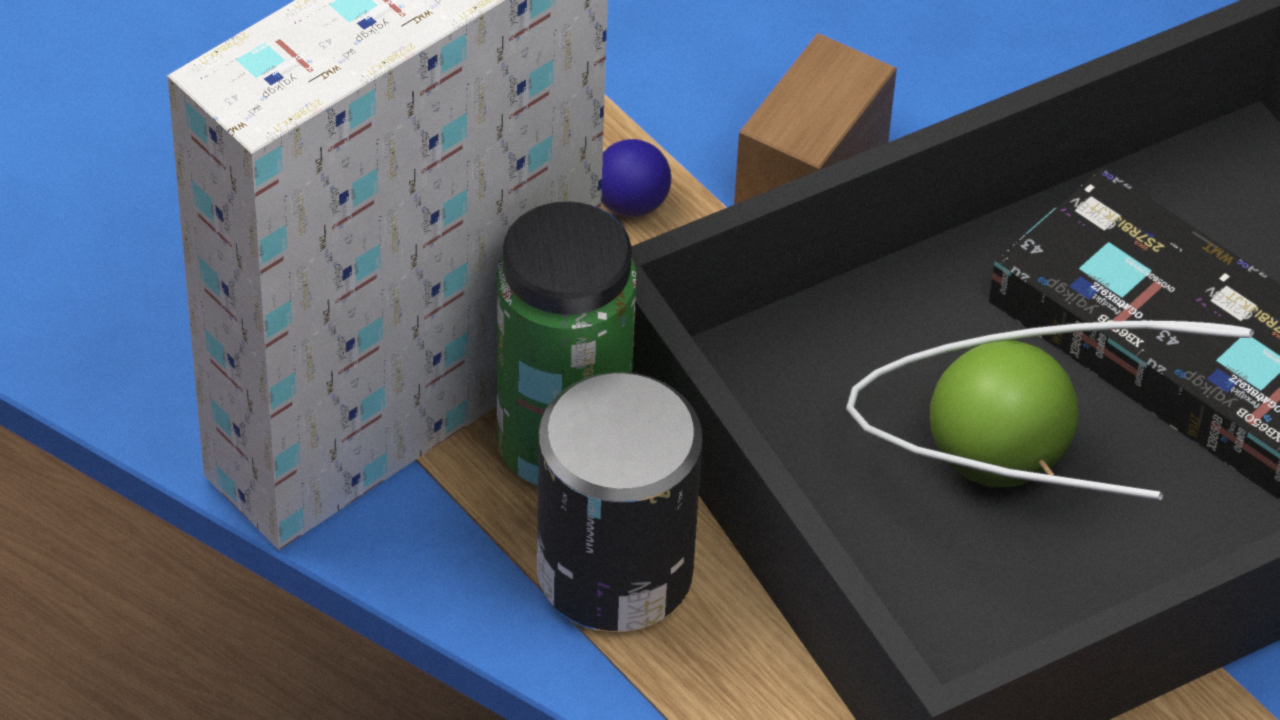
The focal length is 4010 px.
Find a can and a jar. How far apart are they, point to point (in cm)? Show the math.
Can: at (617, 501), depth ≈ 179.2 cm
Jar: at (558, 316), depth ≈ 182.6 cm
Gap in the image plane ≈ 8.7 cm
Depth gap = 182.6 − 179.2 = 3.4 cm
Distance = √(gap in the image plane² + depth gap²) = √(8.7² + 3.4²) = 9.3 cm
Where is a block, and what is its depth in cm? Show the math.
Position in the image: (815, 117)
Edges: (772, 188), (875, 58)
Size in pixels = √((875 − 772)² + (188 − 58)²) = 166 px
True size ≈ 8.7 cm
Distance = focal length × true size / size in pixels = 4010 × 8.7 / 166 = 210.2 cm
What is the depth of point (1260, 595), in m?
1.84
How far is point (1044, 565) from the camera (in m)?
1.90
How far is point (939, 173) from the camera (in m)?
1.99
